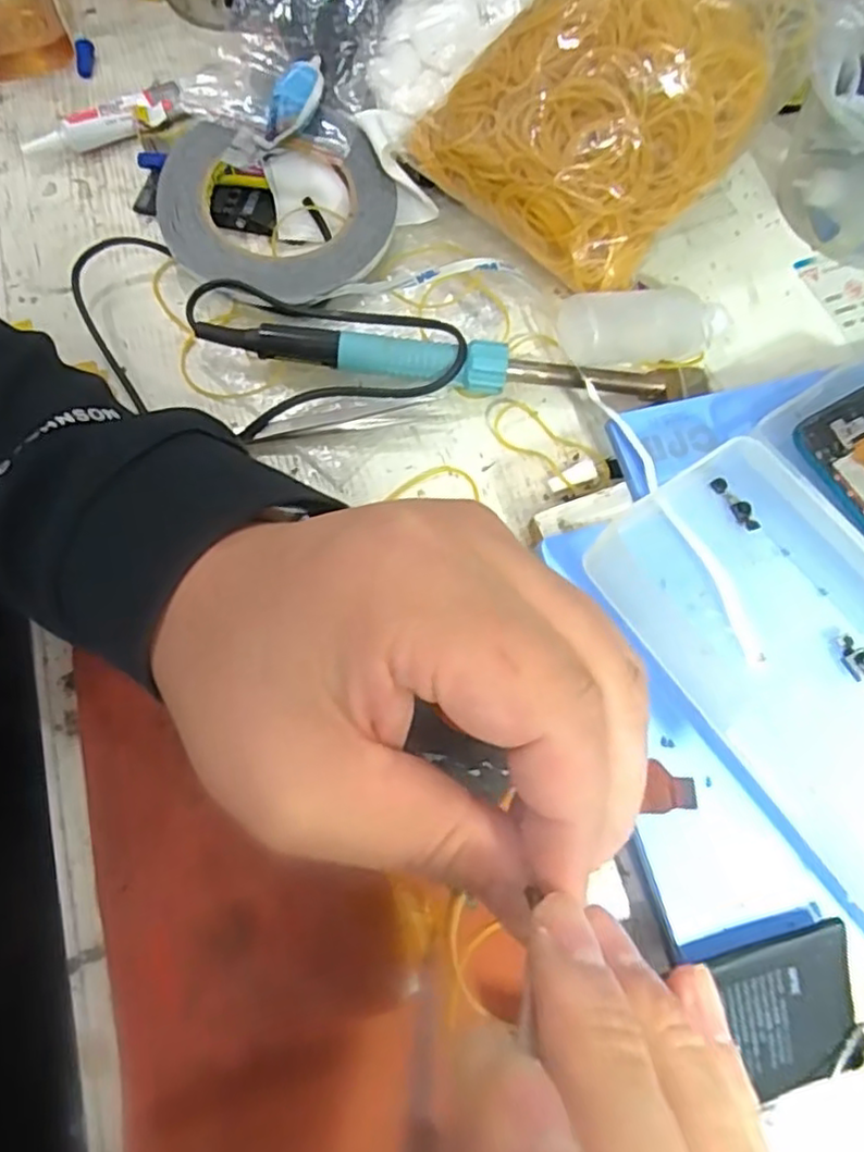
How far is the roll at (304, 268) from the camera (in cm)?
38.7
